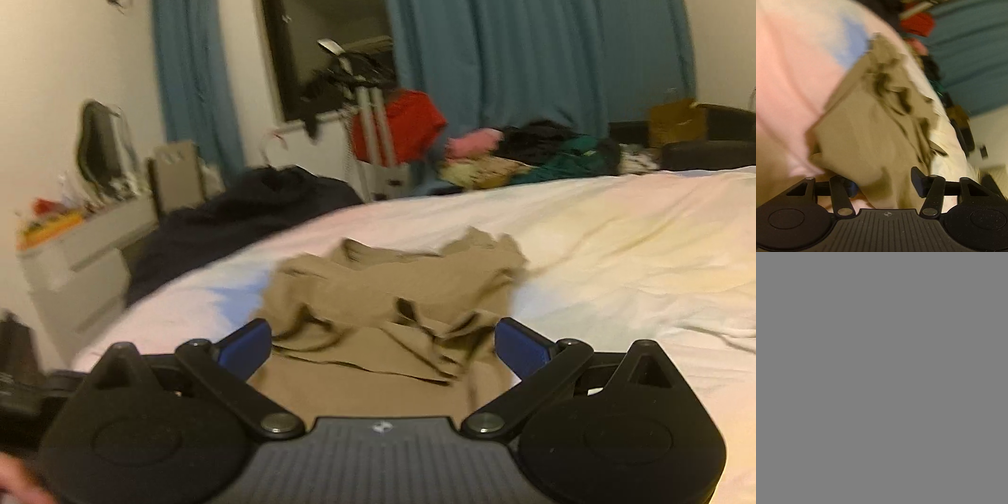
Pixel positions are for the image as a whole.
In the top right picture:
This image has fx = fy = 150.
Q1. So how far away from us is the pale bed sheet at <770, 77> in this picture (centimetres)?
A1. 10.4 centimetres

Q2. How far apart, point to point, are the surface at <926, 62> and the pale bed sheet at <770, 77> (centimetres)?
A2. 129.7 centimetres

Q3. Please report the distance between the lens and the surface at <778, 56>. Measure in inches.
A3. 4.4 inches

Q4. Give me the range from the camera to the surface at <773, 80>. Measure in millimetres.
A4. 106 millimetres

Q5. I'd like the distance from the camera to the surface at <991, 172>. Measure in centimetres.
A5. 136.7 centimetres

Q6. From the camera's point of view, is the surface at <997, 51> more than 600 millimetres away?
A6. yes

